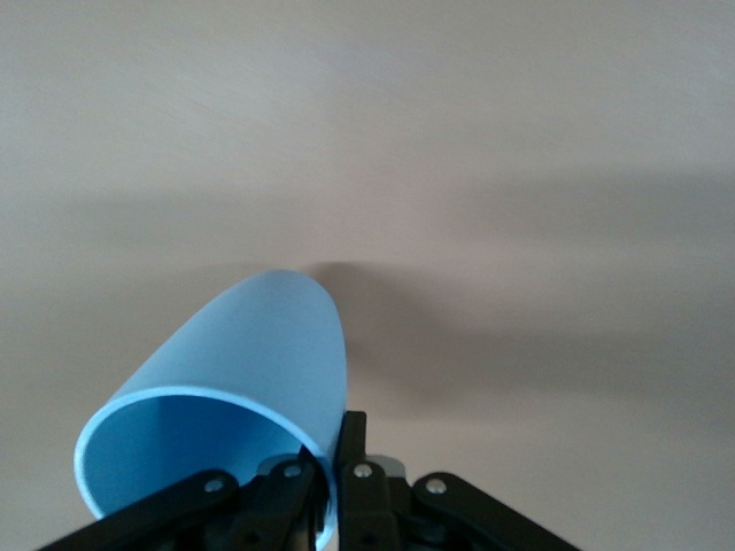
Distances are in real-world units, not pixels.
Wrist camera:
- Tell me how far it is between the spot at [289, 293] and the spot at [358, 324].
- approx. 7.8 centimeters
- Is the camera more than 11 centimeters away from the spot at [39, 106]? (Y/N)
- Y
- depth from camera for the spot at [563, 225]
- approx. 22.0 centimeters
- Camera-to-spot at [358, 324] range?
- approx. 25.3 centimeters
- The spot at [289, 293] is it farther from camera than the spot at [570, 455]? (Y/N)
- N
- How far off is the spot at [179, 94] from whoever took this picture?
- approx. 23.0 centimeters
